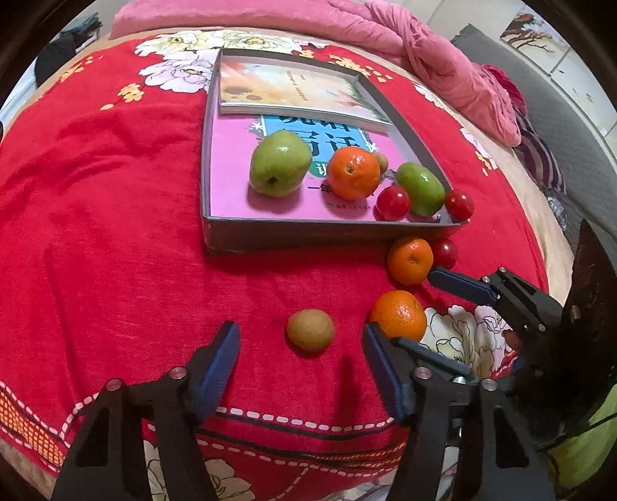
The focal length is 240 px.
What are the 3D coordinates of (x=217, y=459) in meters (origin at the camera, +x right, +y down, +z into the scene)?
(-0.050, 0.113, 0.096)

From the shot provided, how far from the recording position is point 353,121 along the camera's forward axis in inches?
9.24

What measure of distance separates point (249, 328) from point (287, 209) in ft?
0.276

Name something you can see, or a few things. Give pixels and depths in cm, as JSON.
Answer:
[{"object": "kiwi", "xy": [310, 330], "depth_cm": 12.6}]

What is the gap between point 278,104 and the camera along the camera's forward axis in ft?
0.648

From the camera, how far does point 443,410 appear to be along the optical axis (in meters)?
0.054

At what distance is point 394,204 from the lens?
0.170m

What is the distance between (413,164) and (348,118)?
0.097m

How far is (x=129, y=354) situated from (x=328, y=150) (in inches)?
8.74

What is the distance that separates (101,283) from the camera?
0.105m

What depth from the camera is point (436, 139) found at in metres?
0.300

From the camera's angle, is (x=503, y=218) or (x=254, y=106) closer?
(x=254, y=106)

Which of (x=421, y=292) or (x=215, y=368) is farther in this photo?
(x=421, y=292)

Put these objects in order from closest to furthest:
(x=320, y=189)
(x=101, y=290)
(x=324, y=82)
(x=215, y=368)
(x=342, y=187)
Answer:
(x=215, y=368) → (x=101, y=290) → (x=342, y=187) → (x=320, y=189) → (x=324, y=82)

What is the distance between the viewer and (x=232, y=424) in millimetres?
104

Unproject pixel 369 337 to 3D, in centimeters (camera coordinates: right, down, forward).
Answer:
(3.1, 3.5, 10.6)

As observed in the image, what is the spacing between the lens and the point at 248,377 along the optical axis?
0.118m

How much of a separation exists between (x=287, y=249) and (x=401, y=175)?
12.7 centimetres
